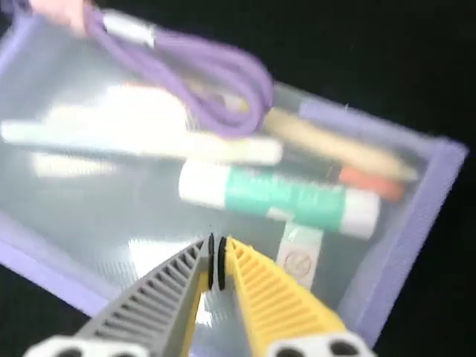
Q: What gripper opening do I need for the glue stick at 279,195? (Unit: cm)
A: 2.2cm
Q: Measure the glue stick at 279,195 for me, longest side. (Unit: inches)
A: 3.9in
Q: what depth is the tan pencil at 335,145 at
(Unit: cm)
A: 16.6cm
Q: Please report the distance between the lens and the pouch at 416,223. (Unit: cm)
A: 14.8cm
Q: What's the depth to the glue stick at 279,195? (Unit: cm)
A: 16.5cm
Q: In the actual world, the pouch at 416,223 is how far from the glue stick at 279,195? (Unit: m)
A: 0.061m
